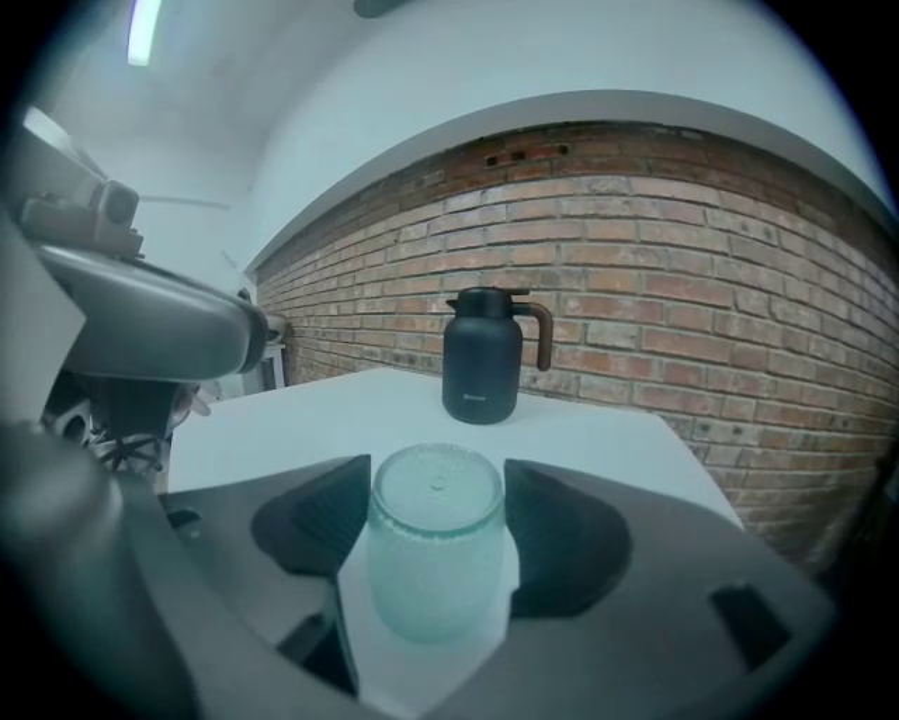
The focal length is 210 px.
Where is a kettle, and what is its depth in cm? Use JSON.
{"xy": [482, 341], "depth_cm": 30.5}
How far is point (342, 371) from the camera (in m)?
0.901
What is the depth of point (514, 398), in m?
0.339
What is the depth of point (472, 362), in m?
0.313
